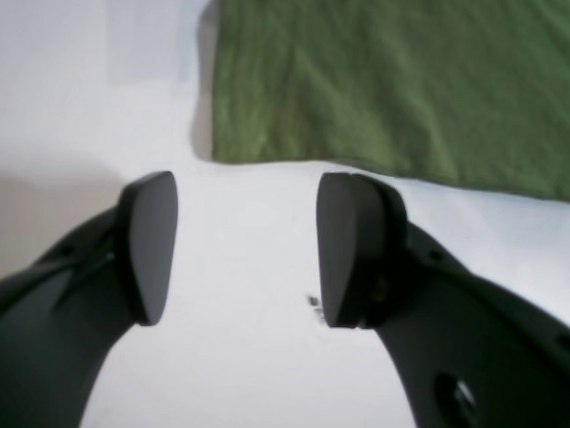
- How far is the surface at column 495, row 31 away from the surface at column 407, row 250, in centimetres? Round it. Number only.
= 21
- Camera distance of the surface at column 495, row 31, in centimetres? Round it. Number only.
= 23
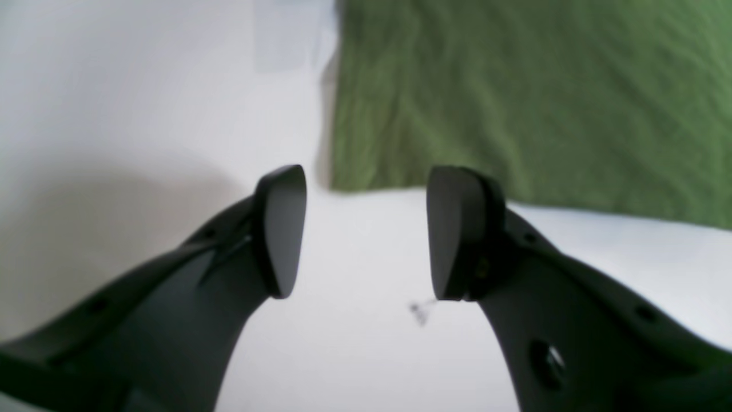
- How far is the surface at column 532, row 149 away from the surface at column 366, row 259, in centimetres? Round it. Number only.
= 13
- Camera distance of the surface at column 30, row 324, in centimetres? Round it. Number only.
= 15
